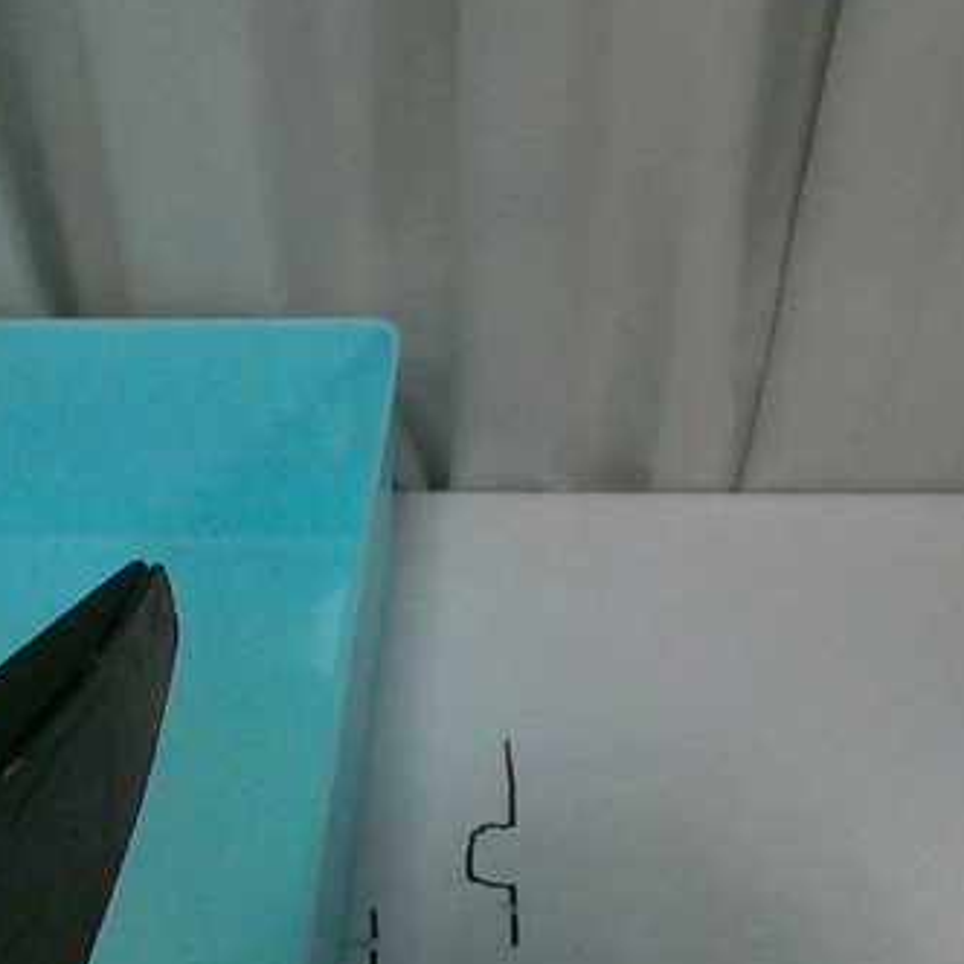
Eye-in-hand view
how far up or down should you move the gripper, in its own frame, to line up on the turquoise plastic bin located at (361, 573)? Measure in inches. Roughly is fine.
6 inches down
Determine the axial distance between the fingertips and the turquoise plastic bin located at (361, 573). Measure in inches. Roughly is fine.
7 inches
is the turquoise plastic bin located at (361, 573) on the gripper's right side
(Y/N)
N
